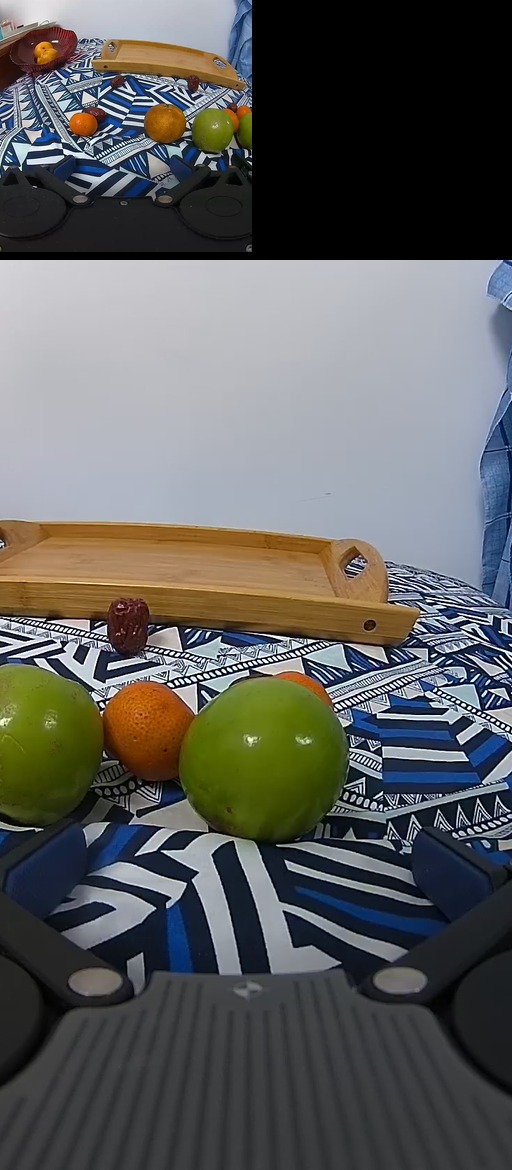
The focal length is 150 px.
What's the camera's distance to the dark red date at (96, 113)?
A. 19.2 centimetres
B. 11.0 centimetres
C. 6.3 centimetres
A

Tell me the distance from the camera to the blue patterned cloth at (46, 139).
A. 16.0 centimetres
B. 4.8 centimetres
C. 8.8 centimetres
D. 2.7 centimetres
A

i need the depth for the spot at pixel (28, 202)
A. 12.4 centimetres
B. 7.8 centimetres
C. 4.9 centimetres
D. 3.0 centimetres
C

Need depth of the spot at pixel (52, 50) from the camera.
A. 32.0 centimetres
B. 19.4 centimetres
A

Which is closest to the camera between the spot at pixel (84, 63) and the spot at pixel (10, 117)?
A. the spot at pixel (10, 117)
B. the spot at pixel (84, 63)
A

Distance from the spot at pixel (158, 142) to the dark red date at (96, 113)?
A. 8.9 centimetres
B. 12.9 centimetres
C. 18.5 centimetres
A

Which is closer: the spot at pixel (221, 78), the spot at pixel (196, 141)?
A. the spot at pixel (221, 78)
B. the spot at pixel (196, 141)
B

